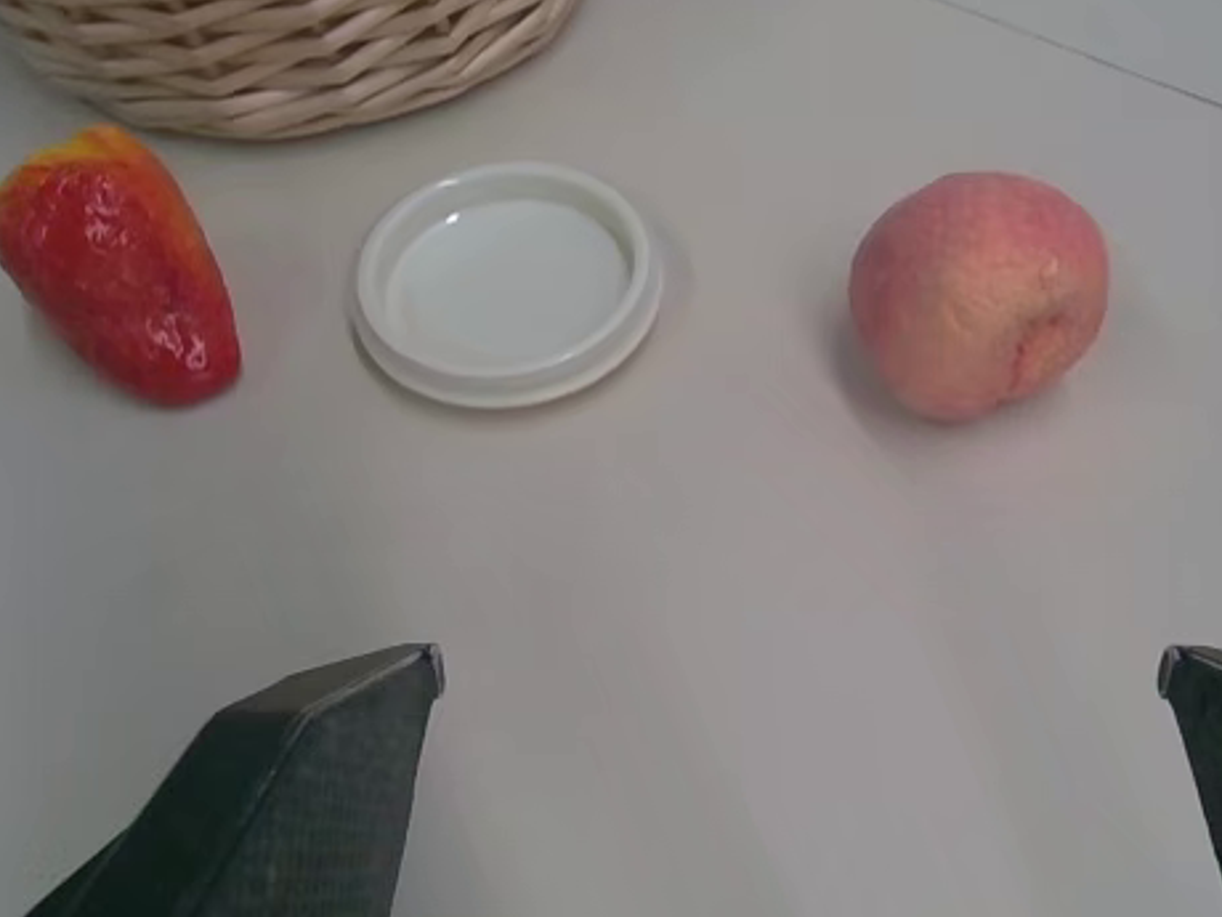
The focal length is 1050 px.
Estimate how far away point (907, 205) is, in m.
0.251
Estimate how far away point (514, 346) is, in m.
0.283
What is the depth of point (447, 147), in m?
0.324
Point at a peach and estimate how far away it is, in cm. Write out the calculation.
Position in the image: (978, 277)
Edge pixels: (866, 346), (1098, 230)
Span in the image = √((1098 - 866)² + (346 - 230)²) = 259 px
Real span ≈ 6.0 cm
Depth = focal length × real span / span in the image = 1050 × 6.0 / 259 = 24.3 cm
